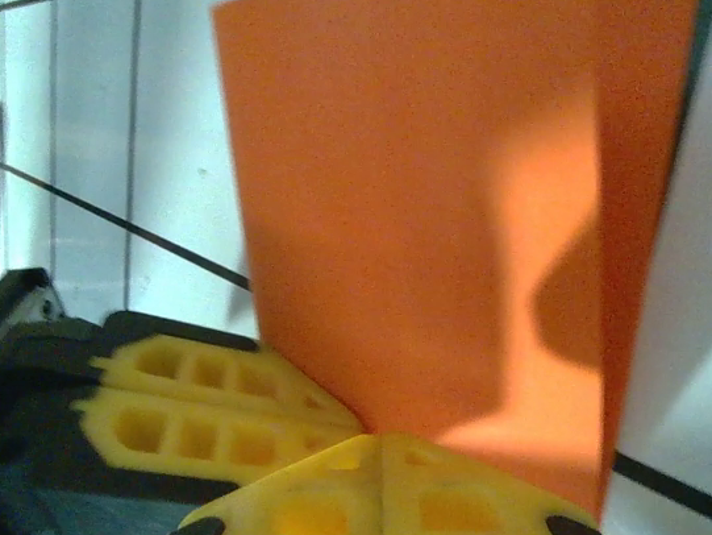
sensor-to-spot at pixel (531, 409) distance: 9.6 cm
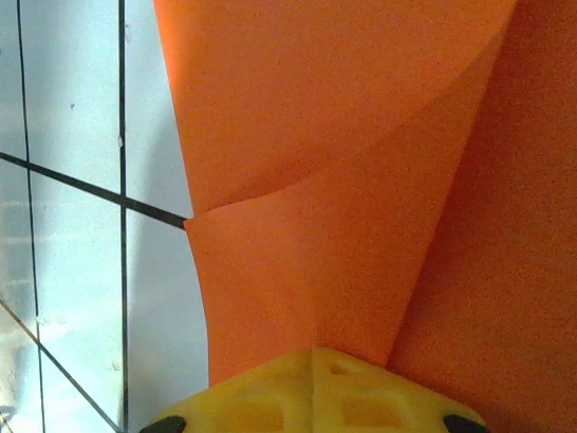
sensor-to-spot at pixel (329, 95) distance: 7.7 cm
